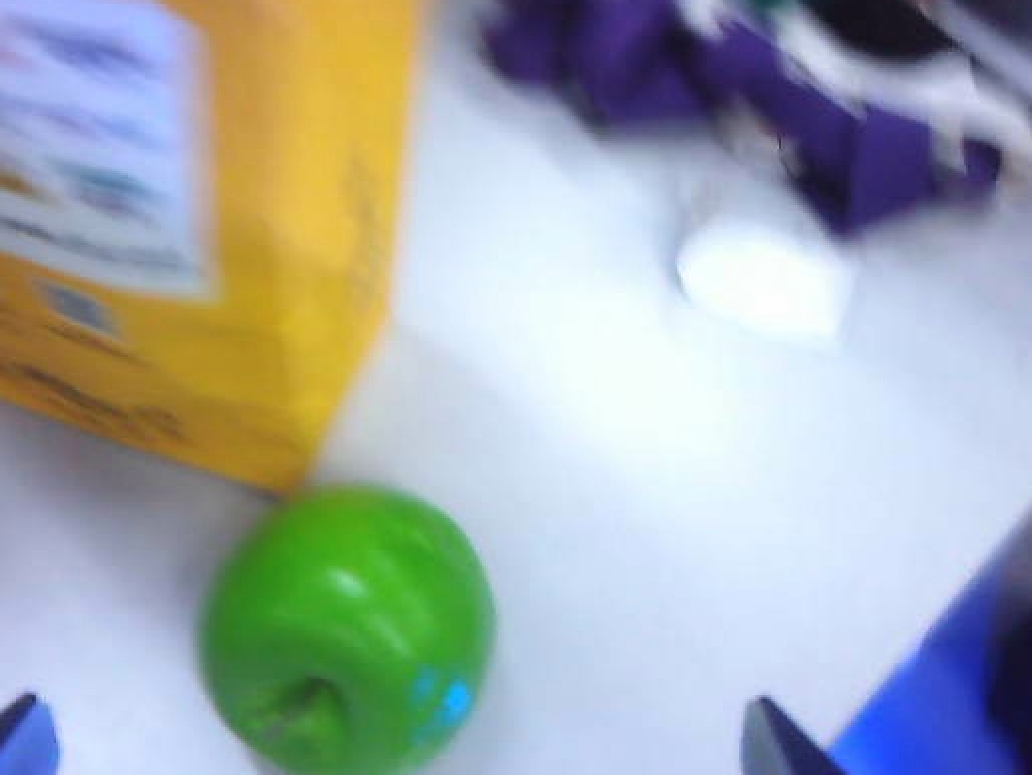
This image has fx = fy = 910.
the apple, width
(Unit: millimetres) Tell me briefly.

About 78 mm.

Depth to the apple, please. (Unit: millimetres) Answer in a sentence.

It's roughly 226 mm from the lens.

What's the camera's distance to the bag? (Unit: millimetres) Tell me briefly.

193 mm, roughly.

